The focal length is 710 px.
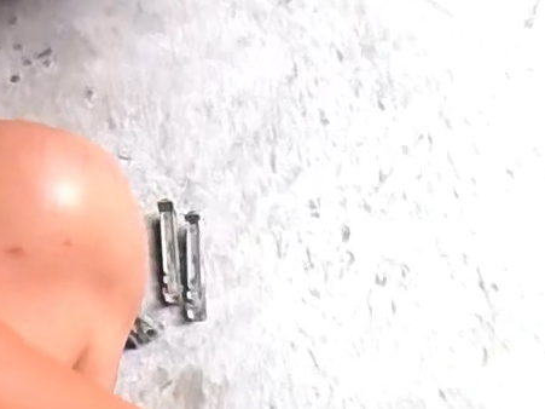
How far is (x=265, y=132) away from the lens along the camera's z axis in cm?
103.6

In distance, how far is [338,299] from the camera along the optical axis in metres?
0.888

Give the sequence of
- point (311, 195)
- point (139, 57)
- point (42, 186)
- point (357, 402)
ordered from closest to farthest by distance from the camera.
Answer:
1. point (42, 186)
2. point (357, 402)
3. point (311, 195)
4. point (139, 57)

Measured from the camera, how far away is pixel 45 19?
1221 mm

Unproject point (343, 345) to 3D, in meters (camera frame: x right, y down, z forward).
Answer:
(0.085, 0.169, 0.852)

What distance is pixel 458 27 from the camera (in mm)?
1240

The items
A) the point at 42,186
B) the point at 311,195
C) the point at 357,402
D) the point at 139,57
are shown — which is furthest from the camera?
the point at 139,57

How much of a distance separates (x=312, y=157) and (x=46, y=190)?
68.1 cm

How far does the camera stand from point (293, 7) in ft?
3.949

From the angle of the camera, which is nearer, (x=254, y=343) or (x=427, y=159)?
(x=254, y=343)

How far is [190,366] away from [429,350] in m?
0.285

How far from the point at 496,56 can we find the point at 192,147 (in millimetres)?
572

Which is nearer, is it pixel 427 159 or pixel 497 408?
pixel 497 408

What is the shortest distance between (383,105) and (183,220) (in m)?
0.375

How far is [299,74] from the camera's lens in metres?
1.143

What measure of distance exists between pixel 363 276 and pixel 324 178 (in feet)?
0.565

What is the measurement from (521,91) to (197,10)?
0.553 metres

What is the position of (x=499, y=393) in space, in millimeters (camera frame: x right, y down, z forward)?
(262, 218, 818)

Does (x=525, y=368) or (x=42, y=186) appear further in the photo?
(x=525, y=368)

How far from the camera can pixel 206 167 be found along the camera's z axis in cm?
101.8

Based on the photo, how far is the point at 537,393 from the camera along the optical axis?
814mm

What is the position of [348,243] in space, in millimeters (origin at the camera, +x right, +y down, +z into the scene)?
(99, 51, 925)

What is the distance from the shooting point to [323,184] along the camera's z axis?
39.11 inches
